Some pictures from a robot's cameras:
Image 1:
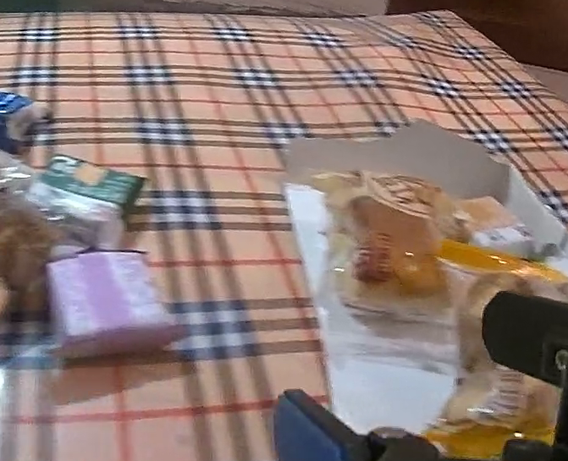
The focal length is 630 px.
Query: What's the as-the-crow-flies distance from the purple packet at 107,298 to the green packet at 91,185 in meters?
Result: 0.090
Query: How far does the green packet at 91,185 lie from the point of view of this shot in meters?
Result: 0.346
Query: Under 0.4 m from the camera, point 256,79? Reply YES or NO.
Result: NO
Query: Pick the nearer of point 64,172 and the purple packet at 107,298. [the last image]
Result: purple packet at 107,298
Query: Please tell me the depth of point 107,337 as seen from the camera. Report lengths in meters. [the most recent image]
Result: 0.269
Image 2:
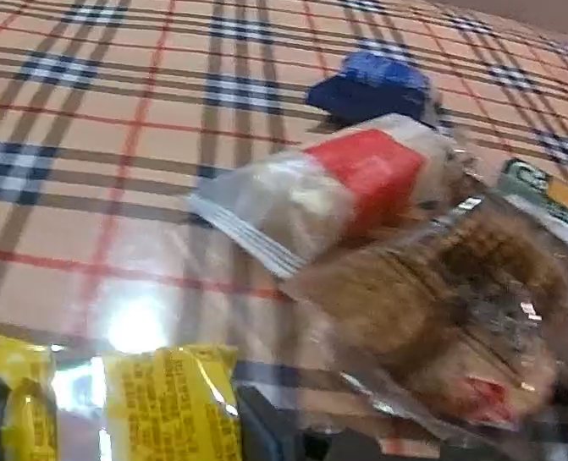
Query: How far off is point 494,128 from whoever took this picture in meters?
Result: 0.354
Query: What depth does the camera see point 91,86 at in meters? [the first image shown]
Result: 0.493
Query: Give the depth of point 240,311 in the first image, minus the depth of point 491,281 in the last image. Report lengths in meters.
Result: 0.135
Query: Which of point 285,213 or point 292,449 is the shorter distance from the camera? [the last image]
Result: point 292,449
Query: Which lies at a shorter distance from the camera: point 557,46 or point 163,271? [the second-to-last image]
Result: point 163,271
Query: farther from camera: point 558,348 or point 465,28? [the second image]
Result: point 465,28
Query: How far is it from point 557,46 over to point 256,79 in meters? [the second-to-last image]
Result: 1.818
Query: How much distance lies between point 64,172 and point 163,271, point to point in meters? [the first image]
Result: 0.084
